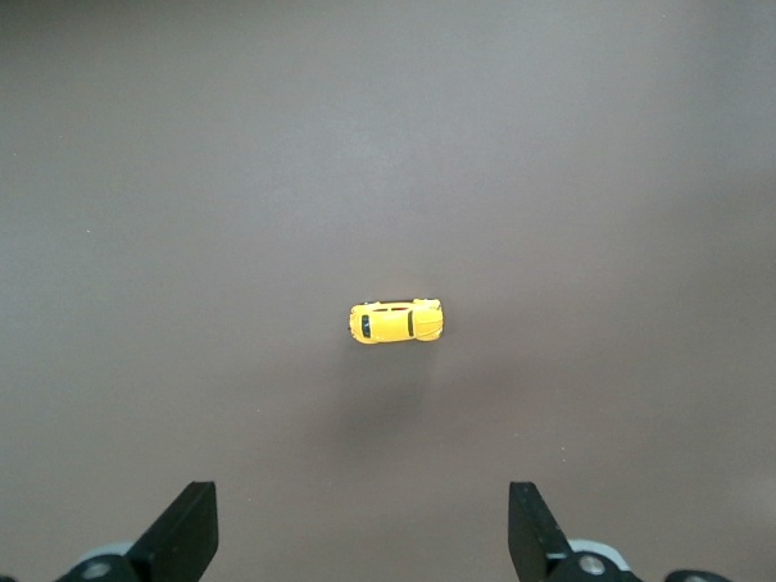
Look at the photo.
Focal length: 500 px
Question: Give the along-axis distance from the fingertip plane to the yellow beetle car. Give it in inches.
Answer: 15.2 inches

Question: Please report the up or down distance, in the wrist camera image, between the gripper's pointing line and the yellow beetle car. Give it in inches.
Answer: 0.4 inches up

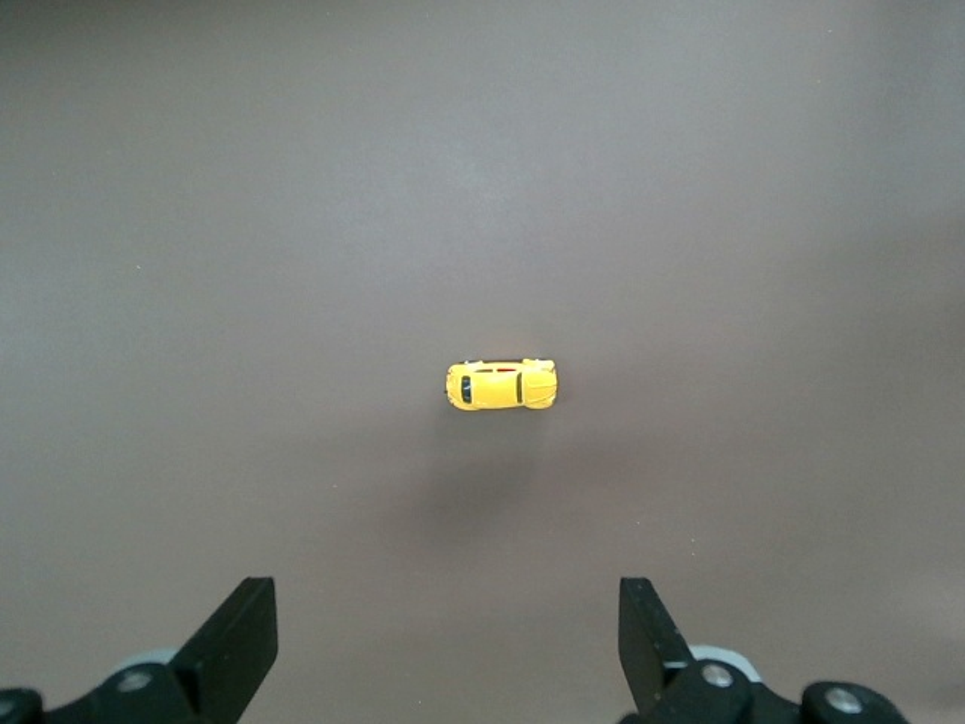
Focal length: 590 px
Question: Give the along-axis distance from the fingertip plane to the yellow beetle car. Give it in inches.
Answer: 15.1 inches

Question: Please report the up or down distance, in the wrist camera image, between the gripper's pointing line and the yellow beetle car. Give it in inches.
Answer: 0.6 inches up

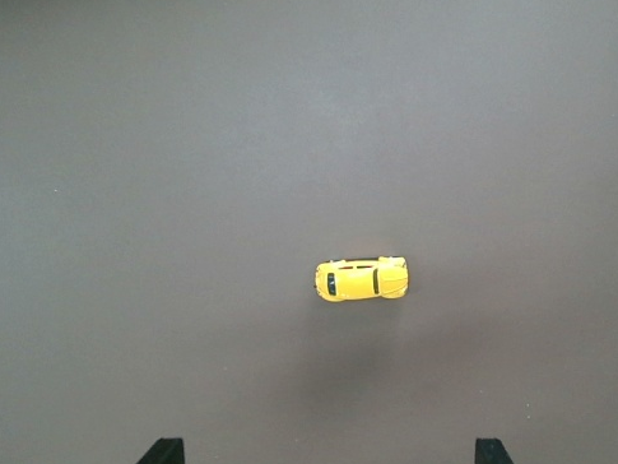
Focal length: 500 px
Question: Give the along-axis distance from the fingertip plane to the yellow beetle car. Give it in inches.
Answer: 15.2 inches

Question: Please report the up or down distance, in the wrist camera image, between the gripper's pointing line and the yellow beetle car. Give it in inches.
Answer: 0.4 inches up

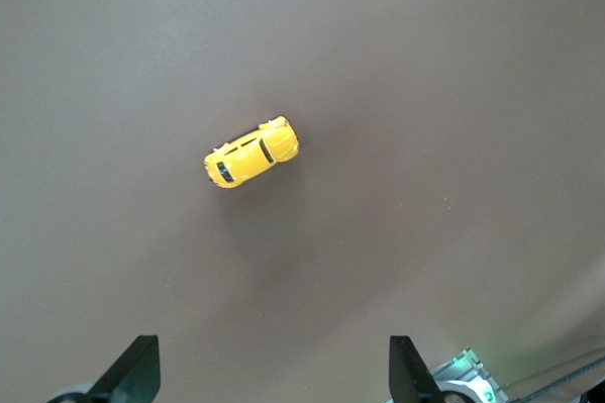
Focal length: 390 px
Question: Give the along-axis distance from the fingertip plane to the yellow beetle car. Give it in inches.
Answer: 10.5 inches

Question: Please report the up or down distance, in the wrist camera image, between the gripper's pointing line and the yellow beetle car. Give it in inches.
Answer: 3.6 inches up

